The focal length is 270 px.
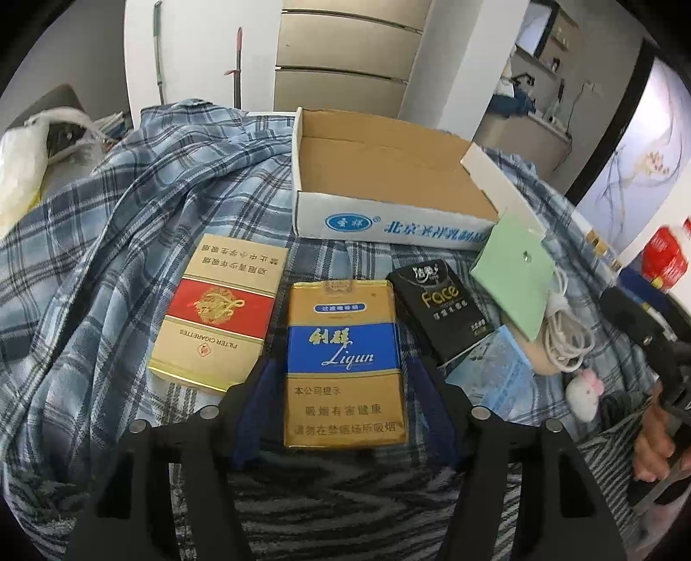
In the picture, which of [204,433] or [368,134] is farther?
[368,134]

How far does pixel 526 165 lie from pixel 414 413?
504 mm

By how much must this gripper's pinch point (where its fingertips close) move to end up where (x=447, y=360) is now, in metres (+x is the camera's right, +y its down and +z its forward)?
(0.056, 0.003, 0.003)

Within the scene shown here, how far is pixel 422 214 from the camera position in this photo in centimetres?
17.2

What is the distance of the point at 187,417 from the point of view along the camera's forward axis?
0.354 feet

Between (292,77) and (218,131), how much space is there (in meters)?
0.759

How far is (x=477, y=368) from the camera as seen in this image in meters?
0.133

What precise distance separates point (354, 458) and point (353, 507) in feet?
0.096

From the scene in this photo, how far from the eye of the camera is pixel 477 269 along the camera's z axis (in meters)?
0.152

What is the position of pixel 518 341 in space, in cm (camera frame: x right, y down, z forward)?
(12.0, 3.5, 15.4)

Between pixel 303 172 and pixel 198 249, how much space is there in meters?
0.137

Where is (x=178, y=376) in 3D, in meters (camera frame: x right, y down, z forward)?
(-0.076, 0.039, 0.099)

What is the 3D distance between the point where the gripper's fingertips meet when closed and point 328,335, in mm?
18

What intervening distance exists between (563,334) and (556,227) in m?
0.215

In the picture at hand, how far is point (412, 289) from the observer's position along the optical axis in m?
0.153

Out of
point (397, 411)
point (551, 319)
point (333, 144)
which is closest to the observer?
point (397, 411)

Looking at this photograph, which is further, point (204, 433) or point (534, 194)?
point (534, 194)

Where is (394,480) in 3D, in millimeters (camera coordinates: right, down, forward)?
(21, 82, 93)

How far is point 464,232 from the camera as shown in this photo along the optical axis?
193 millimetres

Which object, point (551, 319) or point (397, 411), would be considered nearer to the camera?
point (397, 411)

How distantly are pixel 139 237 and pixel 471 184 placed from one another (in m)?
0.360

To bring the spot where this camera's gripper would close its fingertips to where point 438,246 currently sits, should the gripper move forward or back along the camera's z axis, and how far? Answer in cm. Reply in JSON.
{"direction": "forward", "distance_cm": 7.6}

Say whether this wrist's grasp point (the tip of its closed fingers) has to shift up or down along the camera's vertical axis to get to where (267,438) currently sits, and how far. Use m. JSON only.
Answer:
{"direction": "down", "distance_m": 0.037}

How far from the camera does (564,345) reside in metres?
0.143

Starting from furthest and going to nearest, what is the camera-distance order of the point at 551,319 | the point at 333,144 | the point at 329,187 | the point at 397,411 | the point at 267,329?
1. the point at 333,144
2. the point at 329,187
3. the point at 551,319
4. the point at 267,329
5. the point at 397,411

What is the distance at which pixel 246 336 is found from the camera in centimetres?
11.7

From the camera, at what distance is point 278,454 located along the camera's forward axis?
9.6cm
